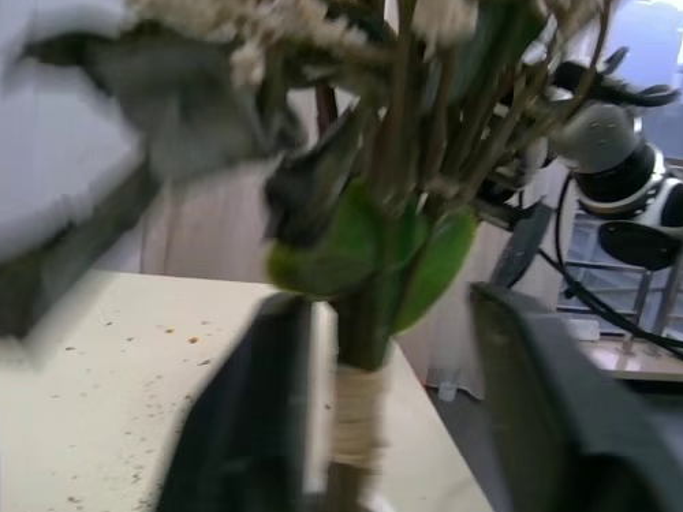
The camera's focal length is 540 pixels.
Depth comparison of the spot at pixel 232,351 and the spot at pixel 78,395: the farther is the spot at pixel 78,395.
Depth comparison of the spot at pixel 118,423 and the spot at pixel 508,66: the farther is the spot at pixel 118,423.
Depth comparison of the spot at pixel 111,388 and the spot at pixel 459,149: the farther is the spot at pixel 111,388.
